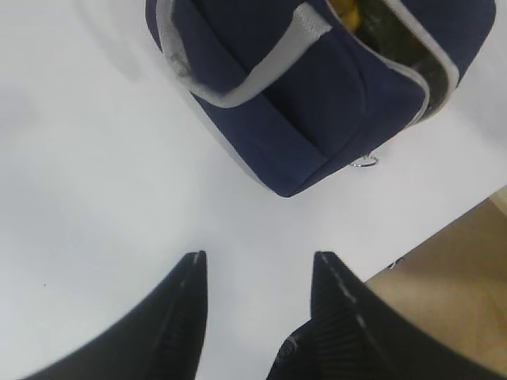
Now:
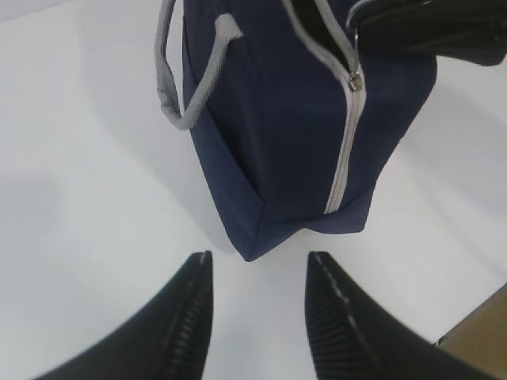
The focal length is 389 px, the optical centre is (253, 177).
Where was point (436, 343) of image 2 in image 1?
[392, 266]
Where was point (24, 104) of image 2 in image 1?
out of view
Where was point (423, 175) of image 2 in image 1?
hidden
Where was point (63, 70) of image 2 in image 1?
out of view
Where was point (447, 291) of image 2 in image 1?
[410, 219]
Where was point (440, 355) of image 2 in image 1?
on the gripper
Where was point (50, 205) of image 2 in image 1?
[11, 118]
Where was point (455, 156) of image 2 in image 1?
hidden
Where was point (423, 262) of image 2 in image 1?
[391, 191]
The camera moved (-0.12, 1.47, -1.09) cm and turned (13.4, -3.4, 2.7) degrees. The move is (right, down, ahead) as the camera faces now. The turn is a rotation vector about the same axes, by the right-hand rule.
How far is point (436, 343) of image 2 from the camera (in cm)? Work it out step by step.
In image 1: (392, 266)
Lens distortion: small
With the camera's turn undone = (392, 266) rotated by (-13.4, 3.4, -2.7) degrees = (439, 365)
Shift in y = 365 - 343 = 22 px
Pixels from centre = 365 - 177 = 188 px
Depth = (focal length * move down - pixels from centre * move ahead) / shift = (389 * 1.47 - 188 * (-1.09)) / 22 = (571.83 - (-204.92)) / 22 = 776.75 / 22 = 35.3 cm
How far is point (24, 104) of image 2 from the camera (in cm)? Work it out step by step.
In image 1: out of view, so can't triangulate
Depth ≈ 42.4 cm
